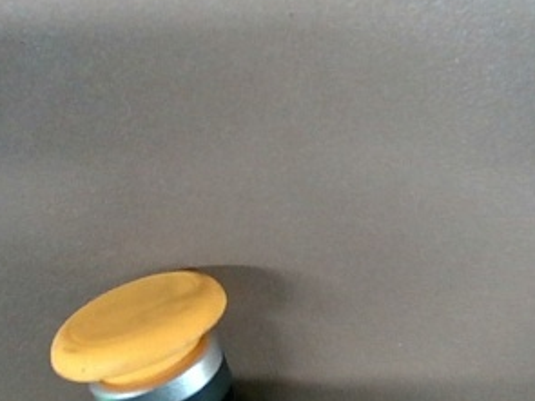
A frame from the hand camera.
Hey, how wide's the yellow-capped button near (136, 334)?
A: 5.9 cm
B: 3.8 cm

B

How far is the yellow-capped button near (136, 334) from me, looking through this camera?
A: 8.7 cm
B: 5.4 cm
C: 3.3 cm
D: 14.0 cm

D

